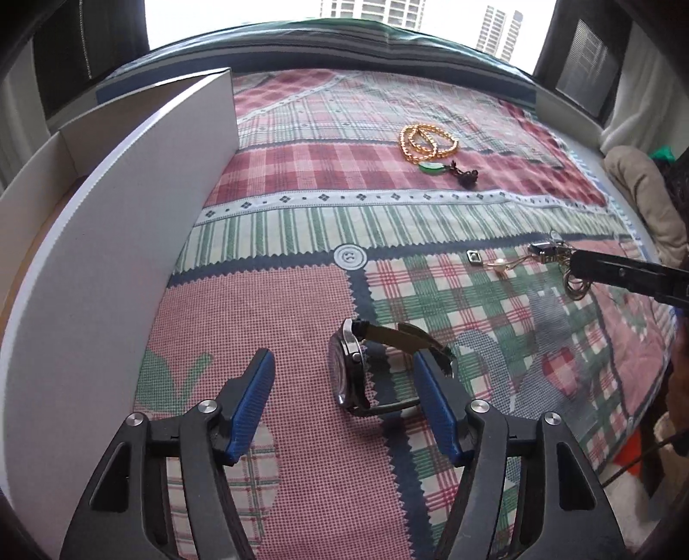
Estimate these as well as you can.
<question>From the camera's point of view, which is nearer: pixel (485,197) or pixel (463,248)?
A: pixel (485,197) B: pixel (463,248)</question>
<answer>B</answer>
<question>From the camera's point of view, which is nearer: pixel (170,360) or pixel (136,146)?
A: pixel (136,146) B: pixel (170,360)</question>
<answer>A</answer>
<question>From the camera's point of view, which is nearer: pixel (562,276) or pixel (455,491)?
A: pixel (562,276) B: pixel (455,491)</question>
<answer>B</answer>
<question>Depth reading at pixel (448,410)?
A: 4 cm B: 7 cm C: 1 cm D: 2 cm</question>
<answer>B</answer>
<question>Roughly how far is pixel (448,410) from pixel (562,276) in the actual scene?
A: 37 cm B: 23 cm C: 60 cm</question>
<answer>B</answer>
<question>what's the real distance pixel (463,248) to pixel (136,146)
A: 13 cm B: 45 cm C: 25 cm</question>
<answer>C</answer>
